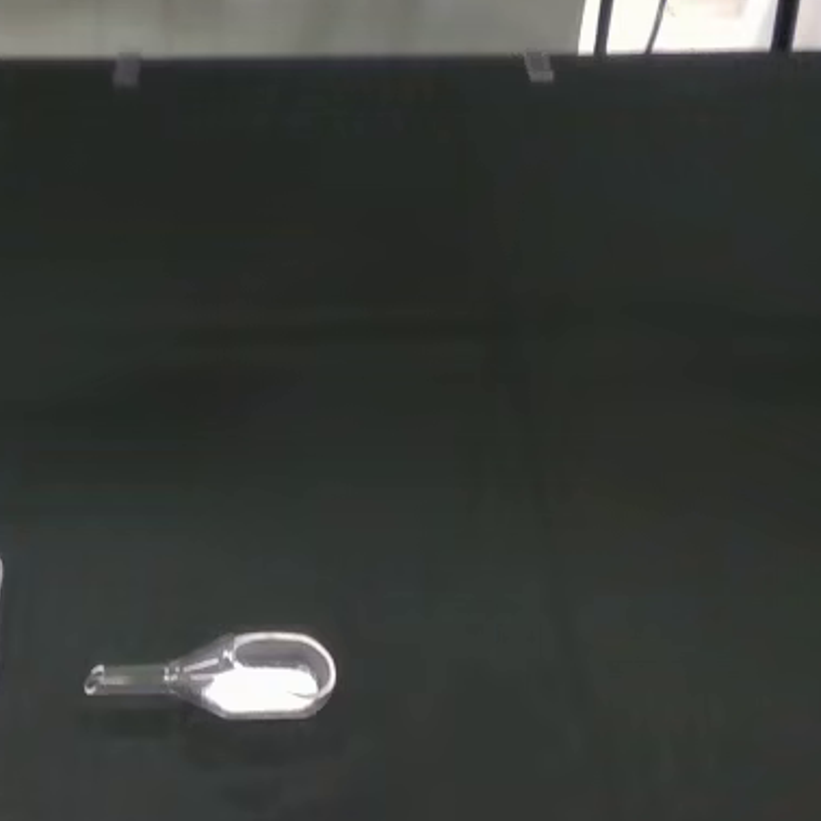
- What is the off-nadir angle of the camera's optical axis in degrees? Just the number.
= 48
